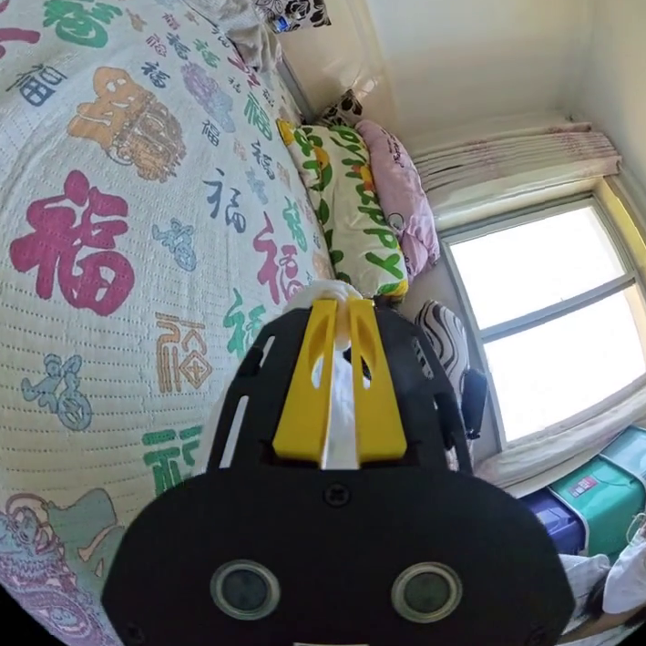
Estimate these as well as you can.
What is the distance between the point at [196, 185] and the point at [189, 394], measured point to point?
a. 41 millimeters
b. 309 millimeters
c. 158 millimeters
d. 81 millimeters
b
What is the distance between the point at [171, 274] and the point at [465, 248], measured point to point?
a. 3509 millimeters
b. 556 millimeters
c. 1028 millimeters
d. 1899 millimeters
d
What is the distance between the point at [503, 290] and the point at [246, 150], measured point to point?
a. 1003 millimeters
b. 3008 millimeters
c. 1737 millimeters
c
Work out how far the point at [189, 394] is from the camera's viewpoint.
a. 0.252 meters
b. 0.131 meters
a
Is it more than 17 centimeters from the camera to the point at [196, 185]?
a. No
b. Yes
b
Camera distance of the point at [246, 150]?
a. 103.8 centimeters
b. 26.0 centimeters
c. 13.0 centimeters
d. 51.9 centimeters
d
